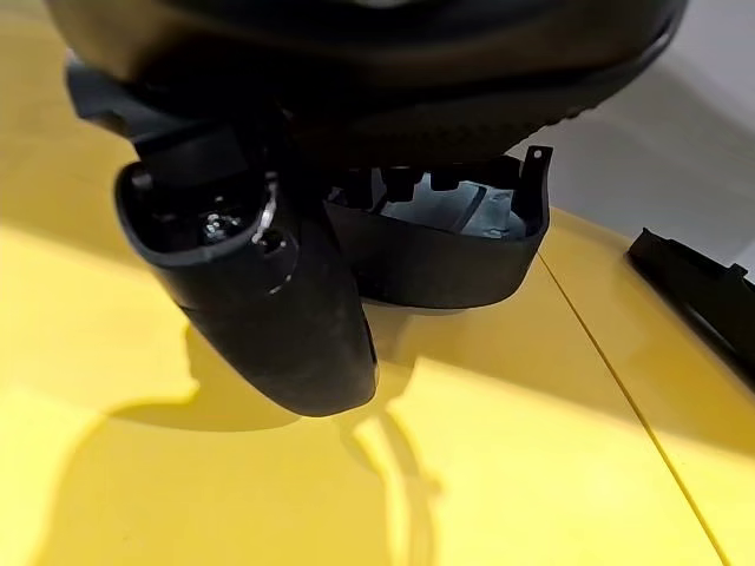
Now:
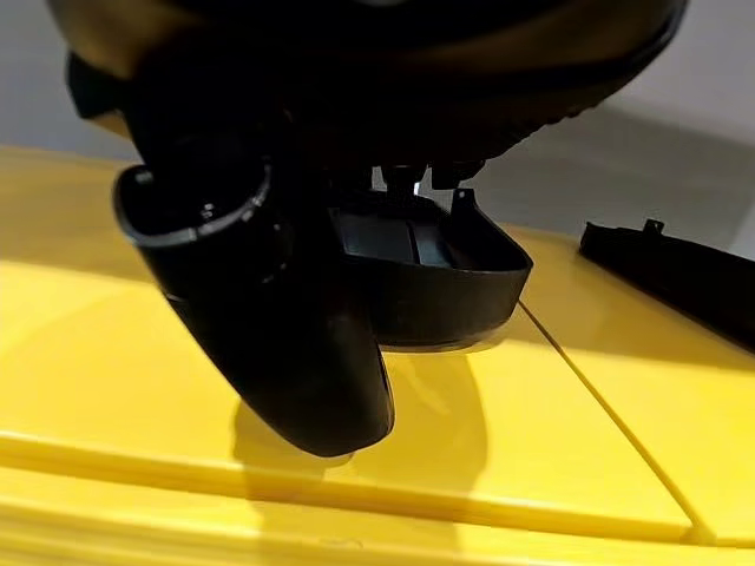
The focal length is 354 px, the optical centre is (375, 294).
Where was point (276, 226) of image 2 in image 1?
on the gripper
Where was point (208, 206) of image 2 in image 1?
on the gripper
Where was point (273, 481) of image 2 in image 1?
out of view
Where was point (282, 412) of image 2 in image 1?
on the gripper
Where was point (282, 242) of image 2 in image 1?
on the gripper
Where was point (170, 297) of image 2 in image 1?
on the gripper
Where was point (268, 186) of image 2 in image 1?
on the gripper
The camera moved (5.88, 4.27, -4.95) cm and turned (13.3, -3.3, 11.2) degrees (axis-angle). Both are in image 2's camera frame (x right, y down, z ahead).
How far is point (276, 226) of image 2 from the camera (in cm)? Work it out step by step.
In image 1: it moves with the camera, so can't triangulate
Depth ≈ 5.4 cm
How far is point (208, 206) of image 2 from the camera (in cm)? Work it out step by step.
In image 1: it moves with the camera, so can't triangulate
Depth ≈ 5.3 cm
